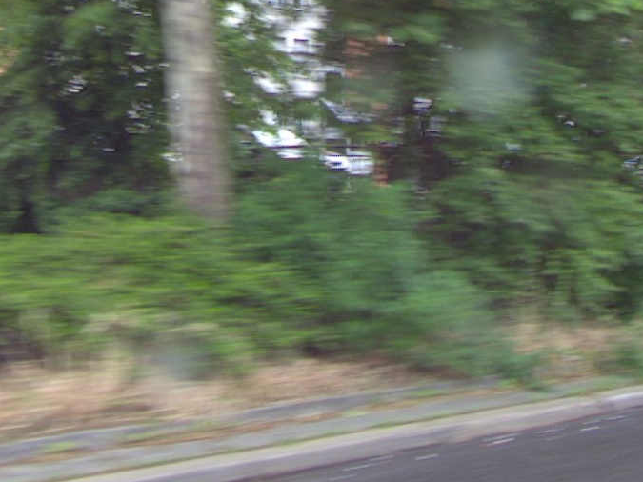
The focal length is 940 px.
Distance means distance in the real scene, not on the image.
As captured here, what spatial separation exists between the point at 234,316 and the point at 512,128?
2.75m

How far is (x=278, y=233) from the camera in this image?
6.68 m

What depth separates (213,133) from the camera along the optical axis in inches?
259

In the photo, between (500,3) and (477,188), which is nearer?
(500,3)

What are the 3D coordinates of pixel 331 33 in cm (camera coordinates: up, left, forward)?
(166, -8, 779)

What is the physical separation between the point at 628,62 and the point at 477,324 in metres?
2.70

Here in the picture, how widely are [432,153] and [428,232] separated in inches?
28.8

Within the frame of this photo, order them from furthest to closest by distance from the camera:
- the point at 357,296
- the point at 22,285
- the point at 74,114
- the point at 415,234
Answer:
1. the point at 74,114
2. the point at 415,234
3. the point at 357,296
4. the point at 22,285

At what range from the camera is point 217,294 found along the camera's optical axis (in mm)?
6099

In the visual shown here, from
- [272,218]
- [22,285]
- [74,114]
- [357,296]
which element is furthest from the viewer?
[74,114]

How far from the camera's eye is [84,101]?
14.7 m

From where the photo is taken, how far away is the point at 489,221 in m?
8.04

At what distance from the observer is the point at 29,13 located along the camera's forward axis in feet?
43.2

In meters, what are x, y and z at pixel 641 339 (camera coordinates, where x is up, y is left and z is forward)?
(-0.69, -2.36, 7.52)

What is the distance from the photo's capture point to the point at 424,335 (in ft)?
22.9

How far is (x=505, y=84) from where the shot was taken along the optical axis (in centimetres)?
719

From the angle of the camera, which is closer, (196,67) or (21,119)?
(196,67)

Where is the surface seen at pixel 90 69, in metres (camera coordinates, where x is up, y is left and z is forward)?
(2.87, 4.01, 15.84)

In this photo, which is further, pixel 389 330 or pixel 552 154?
pixel 552 154

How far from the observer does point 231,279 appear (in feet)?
20.2

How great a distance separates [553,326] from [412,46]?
2.30 metres

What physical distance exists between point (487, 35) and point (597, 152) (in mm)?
1343

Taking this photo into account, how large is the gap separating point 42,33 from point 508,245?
8.98 m
